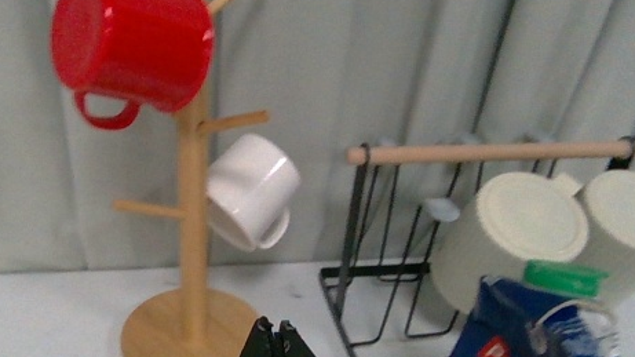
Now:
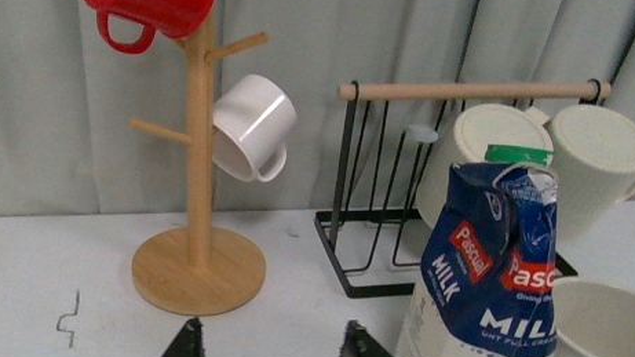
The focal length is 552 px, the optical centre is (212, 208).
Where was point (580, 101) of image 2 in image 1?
[612, 161]
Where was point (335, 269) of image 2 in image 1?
[342, 340]
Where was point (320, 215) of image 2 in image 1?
[325, 272]
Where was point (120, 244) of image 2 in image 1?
[108, 309]
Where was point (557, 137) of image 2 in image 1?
[591, 211]
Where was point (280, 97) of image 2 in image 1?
[281, 160]
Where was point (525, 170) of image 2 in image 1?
[576, 308]
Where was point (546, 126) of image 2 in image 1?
[577, 196]
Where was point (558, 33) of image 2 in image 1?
[587, 81]
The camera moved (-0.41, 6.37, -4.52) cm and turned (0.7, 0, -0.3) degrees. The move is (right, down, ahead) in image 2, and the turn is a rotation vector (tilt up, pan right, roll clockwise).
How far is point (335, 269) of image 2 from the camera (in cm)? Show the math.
Same point in image 1: (342, 340)
Lens distortion: small
With the camera's turn undone = (342, 340) rotated by (-0.7, 0, 0.3) degrees = (342, 348)
Shift in y = 348 − 269 = 79 px
Pixels from centre = 348 − 208 = 140 px
Depth = (focal length × move down − pixels from centre × move ahead) / shift = (552 × 6.37 − 140 × (-4.52)) / 79 = (3516.24 − (-632.8)) / 79 = 4149.04 / 79 = 52.5 cm
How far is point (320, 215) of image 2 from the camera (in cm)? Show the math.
Same point in image 1: (325, 272)
Lens distortion: small
With the camera's turn undone = (325, 272) rotated by (-0.7, 0, 0.3) degrees = (325, 279)
Shift in y = 279 − 215 = 64 px
Pixels from centre = 279 − 208 = 71 px
Depth = (focal length × move down − pixels from centre × move ahead) / shift = (552 × 6.37 − 71 × (-4.52)) / 64 = (3516.24 − (-320.92)) / 64 = 3837.16 / 64 = 60.0 cm
